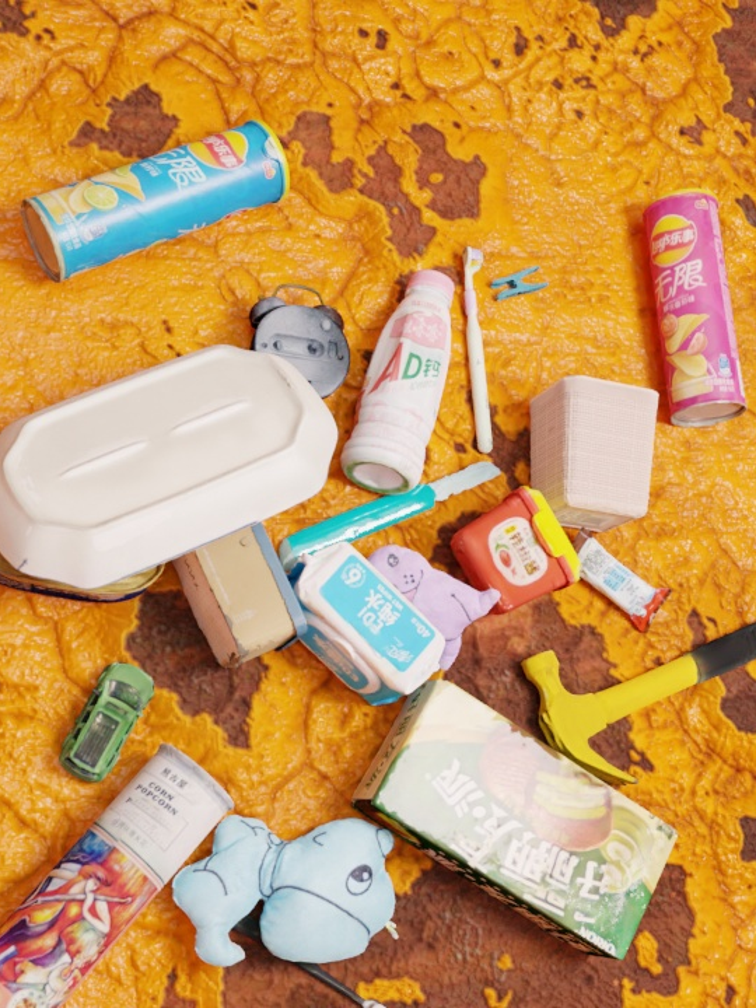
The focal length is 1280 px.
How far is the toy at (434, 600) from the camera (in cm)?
103.8
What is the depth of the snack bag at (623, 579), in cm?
111.4
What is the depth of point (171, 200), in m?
1.010
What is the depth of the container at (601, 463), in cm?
110.4
